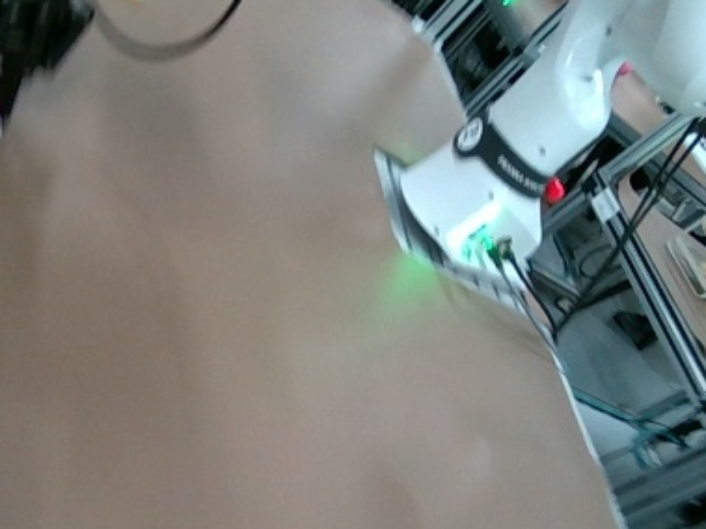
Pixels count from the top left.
**Order the spot at 425,384 and the spot at 218,60 by distance to the camera: which is closest?
(A) the spot at 425,384 (B) the spot at 218,60**
(A) the spot at 425,384

**Order the spot at 271,168 and the spot at 347,341 by distance to the camera: which is closest?
(A) the spot at 271,168 (B) the spot at 347,341**
(B) the spot at 347,341

**Order the spot at 662,274 and the spot at 494,272 by distance to the camera: which is closest?
(A) the spot at 662,274 (B) the spot at 494,272**
(B) the spot at 494,272

**What is the distance between the camera and the spot at 282,34?
(A) 54cm (B) 107cm (C) 212cm (D) 27cm**
(B) 107cm

**How long would a straight line from the spot at 347,341 to the spot at 218,60 be?
(A) 21cm (B) 11cm (C) 41cm**
(C) 41cm

